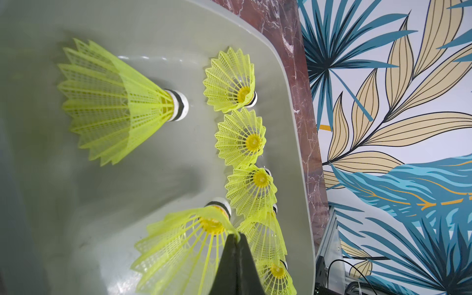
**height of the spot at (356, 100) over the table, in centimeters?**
roughly 10.9 centimetres

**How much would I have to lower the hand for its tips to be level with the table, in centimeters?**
roughly 8.4 centimetres

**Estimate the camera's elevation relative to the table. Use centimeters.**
roughly 15.1 centimetres

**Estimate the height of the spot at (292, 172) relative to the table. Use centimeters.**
roughly 4.6 centimetres

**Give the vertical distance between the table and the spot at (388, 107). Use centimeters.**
roughly 17.6 centimetres

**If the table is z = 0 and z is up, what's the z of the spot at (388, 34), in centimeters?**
roughly 18.9 centimetres

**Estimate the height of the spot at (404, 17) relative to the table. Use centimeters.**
roughly 22.0 centimetres

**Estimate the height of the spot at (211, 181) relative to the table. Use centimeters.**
roughly 0.0 centimetres

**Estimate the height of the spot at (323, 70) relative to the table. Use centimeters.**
roughly 3.3 centimetres

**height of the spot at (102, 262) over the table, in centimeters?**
roughly 0.0 centimetres

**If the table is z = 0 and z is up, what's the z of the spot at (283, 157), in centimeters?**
roughly 3.5 centimetres

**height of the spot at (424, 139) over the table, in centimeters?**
roughly 24.0 centimetres

